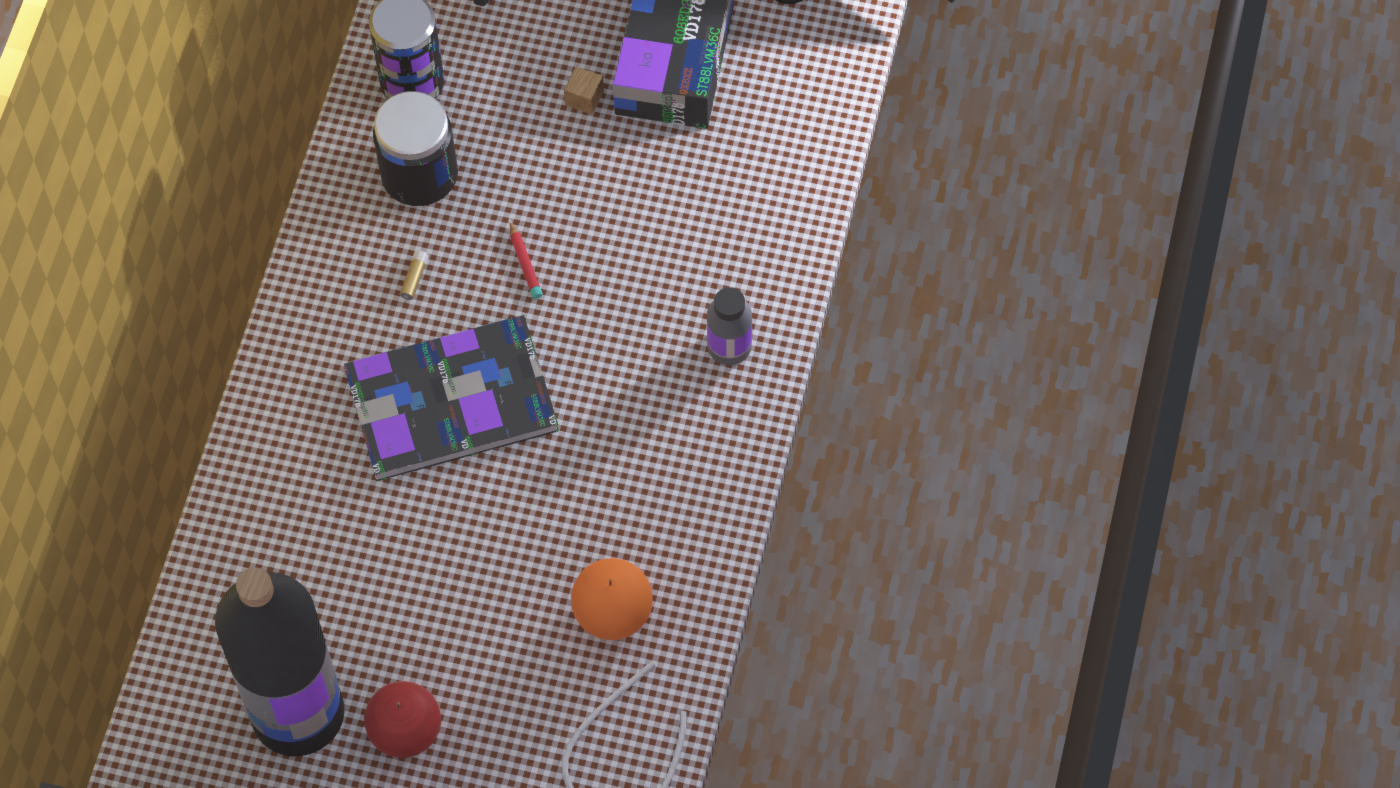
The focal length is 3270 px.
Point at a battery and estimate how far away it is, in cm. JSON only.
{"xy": [414, 275], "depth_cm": 324.6}
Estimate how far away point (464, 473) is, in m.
3.167
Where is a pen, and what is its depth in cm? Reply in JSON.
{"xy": [525, 262], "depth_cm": 325.5}
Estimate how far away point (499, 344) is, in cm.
320.9
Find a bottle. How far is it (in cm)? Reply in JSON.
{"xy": [280, 662], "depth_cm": 283.4}
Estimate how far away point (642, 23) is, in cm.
331.9
